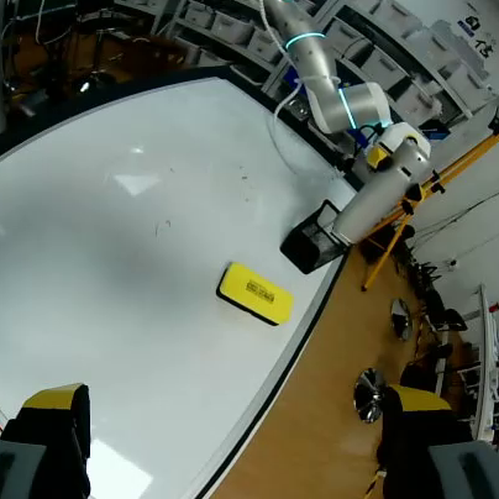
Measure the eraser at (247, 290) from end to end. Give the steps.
Physical span ≈ 11.7 cm
Opposite edges: (222, 275), (290, 315)
Apparent span = √((290 - 222)² + (315 - 275)²) = 79 px
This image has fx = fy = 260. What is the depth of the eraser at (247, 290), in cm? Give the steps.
Distance = focal length · physical span / apparent span = 260 · 11.7 / 79 = 38.5 cm
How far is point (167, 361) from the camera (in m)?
0.301
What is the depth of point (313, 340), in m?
1.400
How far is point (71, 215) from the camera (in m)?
0.310
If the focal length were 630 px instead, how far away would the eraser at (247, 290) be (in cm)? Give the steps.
Distance = focal length · physical span / apparent span = 630 · 11.7 / 79 = 93.3 cm
